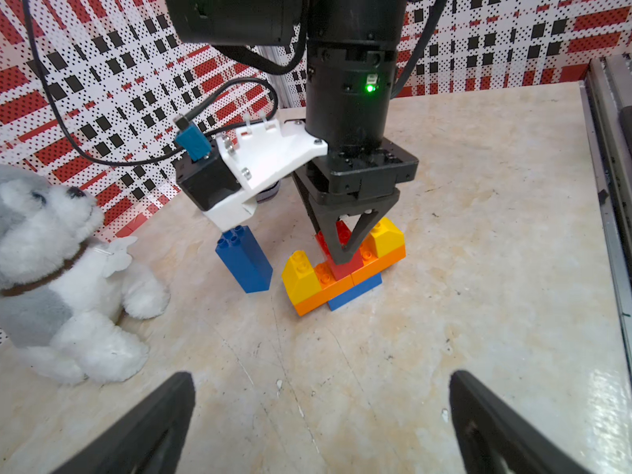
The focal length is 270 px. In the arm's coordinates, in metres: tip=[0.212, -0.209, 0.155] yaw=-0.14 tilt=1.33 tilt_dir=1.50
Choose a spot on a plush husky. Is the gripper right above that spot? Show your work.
Plush husky: pixel (15, 226)
Spot straight below the gripper: (376, 471)
Error right in the picture ≈ -0.262 m
Error up in the picture ≈ 0.136 m
Picture right, in the arm's axes = (cos(yaw), sin(yaw)) = (cos(-0.14), sin(-0.14)) = (0.990, -0.140)
Picture up, in the arm's axes = (-sin(yaw), cos(yaw)) = (0.140, 0.990)
Move = error right * picture right + error up * picture up = -0.262 * (0.990, -0.140) + 0.136 * (0.140, 0.990) = (-0.240, 0.171) m
Goal = tip + move = (0.212, -0.209) + (-0.240, 0.171) = (-0.028, -0.038) m
Distance to move = sqrt((-0.240)^2 + 0.171^2) = 0.295 m
Lined up (within 0.02 m)? 0.295 >= 0.02, so no
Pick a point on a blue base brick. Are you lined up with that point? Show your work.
Blue base brick: pixel (239, 251)
Spot straight below the gripper: (376, 471)
Error right in the picture ≈ -0.113 m
Error up in the picture ≈ 0.169 m
Picture right, in the arm's axes = (cos(yaw), sin(yaw)) = (cos(-0.14), sin(-0.14)) = (0.990, -0.140)
Picture up, in the arm's axes = (-sin(yaw), cos(yaw)) = (0.140, 0.990)
Move = error right * picture right + error up * picture up = -0.113 * (0.990, -0.140) + 0.169 * (0.140, 0.990) = (-0.088, 0.183) m
Goal = tip + move = (0.212, -0.209) + (-0.088, 0.183) = (0.124, -0.026) m
Distance to move = sqrt((-0.088)^2 + 0.183^2) = 0.203 m
Lined up (within 0.02 m)? 0.203 >= 0.02, so no
